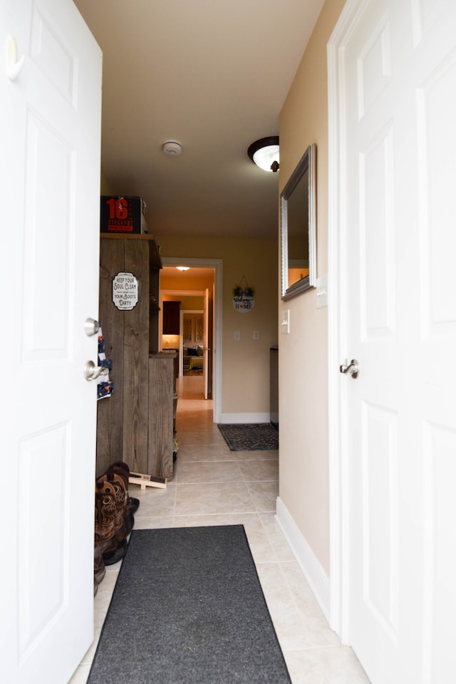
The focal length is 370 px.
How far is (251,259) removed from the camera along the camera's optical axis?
15.8 ft

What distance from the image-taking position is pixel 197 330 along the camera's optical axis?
1227 cm

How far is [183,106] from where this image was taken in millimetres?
2090

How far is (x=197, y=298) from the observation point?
37.4 feet

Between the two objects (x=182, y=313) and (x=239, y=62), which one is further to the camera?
(x=182, y=313)

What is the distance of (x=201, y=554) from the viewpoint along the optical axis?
1.71 metres

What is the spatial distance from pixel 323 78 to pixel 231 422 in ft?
12.7

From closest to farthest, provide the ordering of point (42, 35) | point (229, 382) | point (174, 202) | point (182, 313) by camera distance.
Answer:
point (42, 35) → point (174, 202) → point (229, 382) → point (182, 313)

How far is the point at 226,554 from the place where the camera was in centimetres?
171

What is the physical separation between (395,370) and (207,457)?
2590 mm

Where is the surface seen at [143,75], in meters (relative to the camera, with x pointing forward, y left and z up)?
(1.83, 0.42, 1.33)

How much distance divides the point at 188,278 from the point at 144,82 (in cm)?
553

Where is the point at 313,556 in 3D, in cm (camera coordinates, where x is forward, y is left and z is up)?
(149, -35, -86)

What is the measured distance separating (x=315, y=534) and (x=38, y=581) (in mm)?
1020

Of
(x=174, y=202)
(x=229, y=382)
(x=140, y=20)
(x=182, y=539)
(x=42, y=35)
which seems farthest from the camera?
(x=229, y=382)

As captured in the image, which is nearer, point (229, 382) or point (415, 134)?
point (415, 134)

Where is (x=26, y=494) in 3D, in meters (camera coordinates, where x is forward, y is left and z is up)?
(0.85, 0.47, -0.35)

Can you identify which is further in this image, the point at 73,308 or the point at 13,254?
the point at 73,308

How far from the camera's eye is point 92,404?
1163 millimetres

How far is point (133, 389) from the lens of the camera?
2.59 m

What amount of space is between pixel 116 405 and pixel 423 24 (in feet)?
7.96

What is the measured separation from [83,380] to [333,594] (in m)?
1.09

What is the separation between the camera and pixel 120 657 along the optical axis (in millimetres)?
1120
